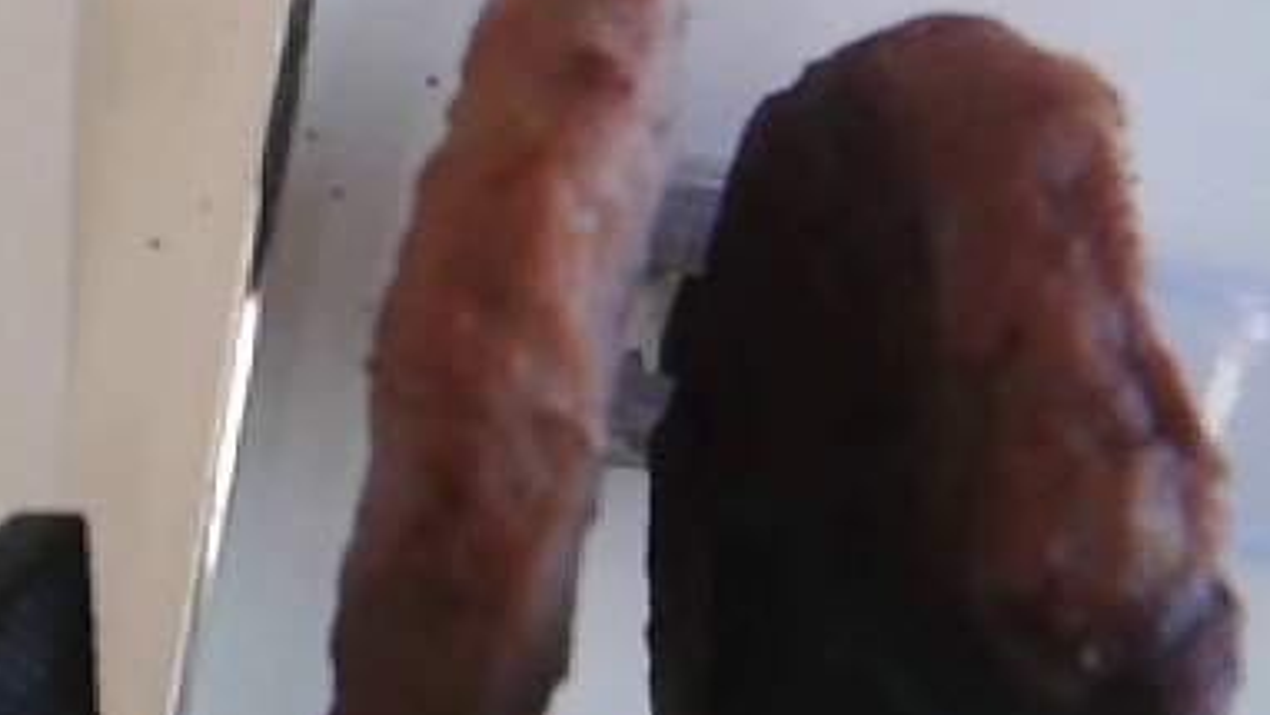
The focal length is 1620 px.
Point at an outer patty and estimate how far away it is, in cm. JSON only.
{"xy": [536, 204], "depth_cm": 10.4}
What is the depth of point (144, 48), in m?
0.183
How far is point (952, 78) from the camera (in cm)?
11.4
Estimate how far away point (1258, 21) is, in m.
0.175
